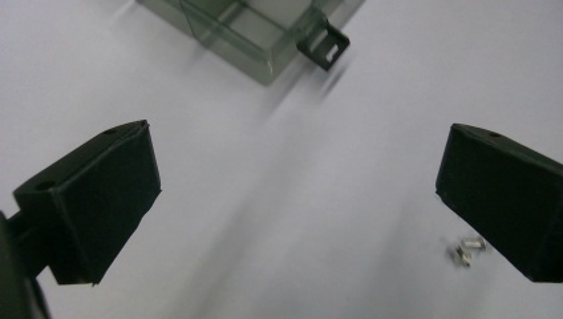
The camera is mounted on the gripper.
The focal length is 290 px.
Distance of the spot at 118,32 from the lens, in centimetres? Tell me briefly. Depth: 20.4 cm.
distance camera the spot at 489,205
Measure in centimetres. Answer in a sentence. It's about 7.4 cm away.
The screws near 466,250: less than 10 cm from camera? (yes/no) no
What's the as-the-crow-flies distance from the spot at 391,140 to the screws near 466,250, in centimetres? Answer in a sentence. It's about 7.8 cm.
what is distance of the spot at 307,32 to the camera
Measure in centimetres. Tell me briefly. Somewhere near 17.2 cm.
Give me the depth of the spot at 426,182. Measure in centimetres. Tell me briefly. Depth: 18.0 cm.
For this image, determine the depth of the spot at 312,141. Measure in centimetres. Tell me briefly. Roughly 18.5 cm from the viewpoint.
